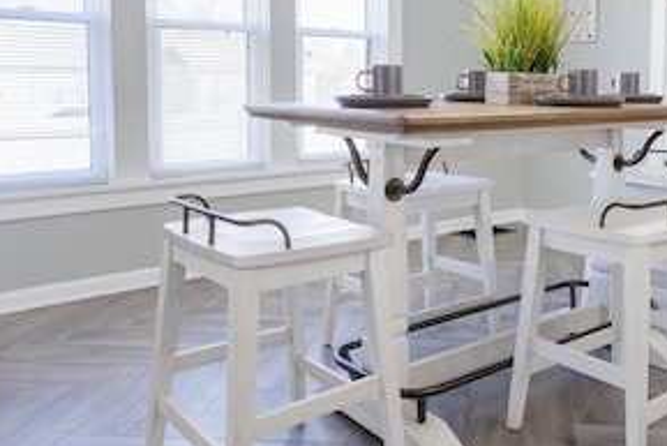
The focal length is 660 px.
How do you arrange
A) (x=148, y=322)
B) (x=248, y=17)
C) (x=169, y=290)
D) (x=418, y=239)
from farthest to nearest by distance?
(x=418, y=239) → (x=248, y=17) → (x=148, y=322) → (x=169, y=290)

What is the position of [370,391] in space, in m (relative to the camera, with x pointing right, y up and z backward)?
(0.10, -0.40, -1.70)

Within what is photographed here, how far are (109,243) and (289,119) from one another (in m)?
1.94

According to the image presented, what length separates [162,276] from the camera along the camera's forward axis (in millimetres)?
1836

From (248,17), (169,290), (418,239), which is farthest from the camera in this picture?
(418,239)

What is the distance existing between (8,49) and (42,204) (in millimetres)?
696

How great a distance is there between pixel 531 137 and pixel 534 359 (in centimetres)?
66

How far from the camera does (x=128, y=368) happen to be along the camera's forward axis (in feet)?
8.65

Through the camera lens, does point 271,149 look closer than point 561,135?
No

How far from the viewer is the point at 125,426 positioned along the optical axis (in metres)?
2.22

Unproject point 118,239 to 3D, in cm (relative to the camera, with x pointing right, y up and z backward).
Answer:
(-100, -5, -351)

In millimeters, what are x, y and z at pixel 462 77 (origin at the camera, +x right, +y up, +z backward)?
(453, 508, -2223)

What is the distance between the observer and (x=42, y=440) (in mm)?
2180

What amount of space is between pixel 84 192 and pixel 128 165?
227mm

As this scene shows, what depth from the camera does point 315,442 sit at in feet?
6.70

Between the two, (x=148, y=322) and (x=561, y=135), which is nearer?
(x=561, y=135)

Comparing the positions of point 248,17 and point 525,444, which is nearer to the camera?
point 525,444

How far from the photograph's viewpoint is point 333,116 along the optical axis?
1.64 meters

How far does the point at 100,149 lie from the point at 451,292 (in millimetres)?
1824

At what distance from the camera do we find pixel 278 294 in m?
3.40

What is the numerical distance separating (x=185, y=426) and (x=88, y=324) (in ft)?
5.04

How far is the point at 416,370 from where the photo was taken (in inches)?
78.7

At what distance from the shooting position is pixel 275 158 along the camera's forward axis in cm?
386
